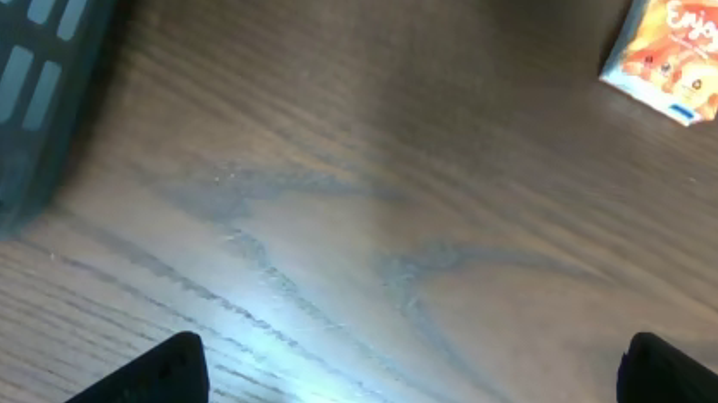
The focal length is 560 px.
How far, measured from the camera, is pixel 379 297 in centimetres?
26.5

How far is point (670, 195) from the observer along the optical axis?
0.262 metres

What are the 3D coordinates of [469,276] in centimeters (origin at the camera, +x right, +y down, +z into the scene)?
(5.3, 3.5, 26.4)

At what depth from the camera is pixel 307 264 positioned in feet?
0.874

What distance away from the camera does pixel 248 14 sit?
0.882 feet

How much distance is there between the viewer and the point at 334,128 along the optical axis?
0.876 ft

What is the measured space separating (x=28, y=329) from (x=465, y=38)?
0.243 m

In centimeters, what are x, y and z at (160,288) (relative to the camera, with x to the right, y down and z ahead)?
(-9.0, 3.9, 26.8)

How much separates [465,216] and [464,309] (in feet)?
0.143

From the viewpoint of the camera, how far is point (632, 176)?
0.262m

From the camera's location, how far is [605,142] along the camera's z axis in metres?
0.263

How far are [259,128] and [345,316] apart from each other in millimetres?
97

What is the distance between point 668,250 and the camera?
10.28 inches

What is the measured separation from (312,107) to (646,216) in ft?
0.559

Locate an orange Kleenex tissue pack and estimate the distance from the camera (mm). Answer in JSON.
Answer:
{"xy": [684, 31], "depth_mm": 233}
